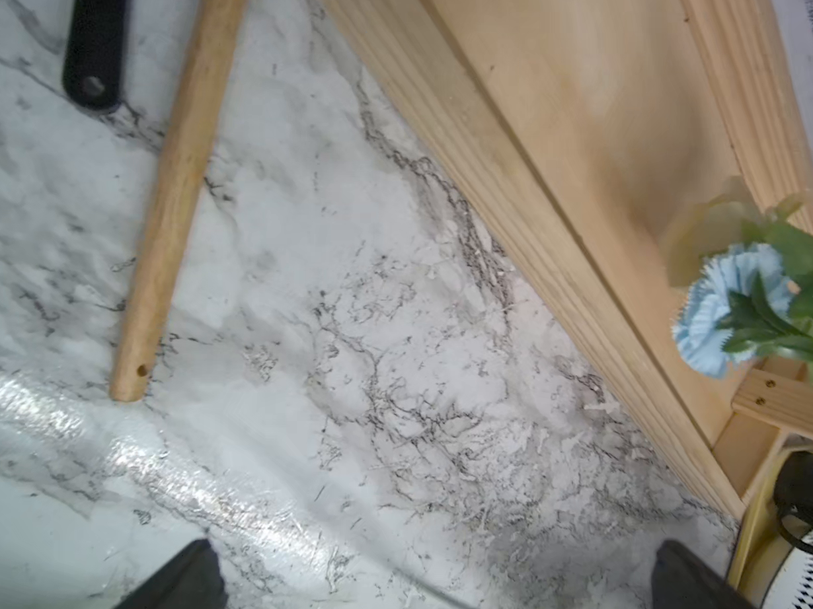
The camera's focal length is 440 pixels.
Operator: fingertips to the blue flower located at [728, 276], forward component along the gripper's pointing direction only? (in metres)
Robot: Approx. 0.158 m.
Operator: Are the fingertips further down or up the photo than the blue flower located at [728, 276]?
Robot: The fingertips are further down in the photo.
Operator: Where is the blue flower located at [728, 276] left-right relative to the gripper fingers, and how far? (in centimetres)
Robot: That's 16.2 cm right.
